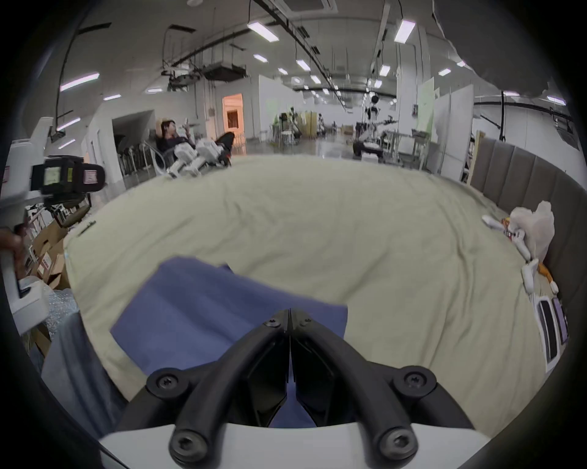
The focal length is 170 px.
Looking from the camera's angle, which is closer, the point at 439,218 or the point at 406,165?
the point at 439,218

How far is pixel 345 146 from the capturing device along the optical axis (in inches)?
187.71

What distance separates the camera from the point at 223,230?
31.7 centimetres

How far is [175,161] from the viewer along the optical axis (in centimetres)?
131.8

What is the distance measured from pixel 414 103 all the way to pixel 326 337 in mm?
6320

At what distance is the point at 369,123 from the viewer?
3.084 m

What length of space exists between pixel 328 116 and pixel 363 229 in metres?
7.197

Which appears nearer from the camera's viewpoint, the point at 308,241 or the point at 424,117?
the point at 308,241

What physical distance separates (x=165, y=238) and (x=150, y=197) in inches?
16.00

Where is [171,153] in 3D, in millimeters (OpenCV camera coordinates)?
(-1138, -761, 1232)

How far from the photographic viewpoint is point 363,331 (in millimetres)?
158

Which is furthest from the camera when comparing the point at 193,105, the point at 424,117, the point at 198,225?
the point at 193,105

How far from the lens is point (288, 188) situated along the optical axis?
499mm

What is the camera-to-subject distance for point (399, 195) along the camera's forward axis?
469 millimetres

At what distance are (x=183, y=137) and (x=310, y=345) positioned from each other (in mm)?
2290

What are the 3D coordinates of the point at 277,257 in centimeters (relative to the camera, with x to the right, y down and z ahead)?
(-2.5, 3.4, 25.8)

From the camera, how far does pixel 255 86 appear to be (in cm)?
497.3

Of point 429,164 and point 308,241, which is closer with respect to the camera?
point 308,241

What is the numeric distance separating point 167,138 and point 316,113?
6.192m

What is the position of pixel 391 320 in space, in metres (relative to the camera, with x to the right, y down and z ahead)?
(0.112, 0.098, 0.163)

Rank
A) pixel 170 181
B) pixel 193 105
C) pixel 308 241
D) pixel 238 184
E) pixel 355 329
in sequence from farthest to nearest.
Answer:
pixel 193 105 → pixel 170 181 → pixel 238 184 → pixel 308 241 → pixel 355 329

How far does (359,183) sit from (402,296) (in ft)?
1.463

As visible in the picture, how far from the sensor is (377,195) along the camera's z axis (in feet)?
1.526
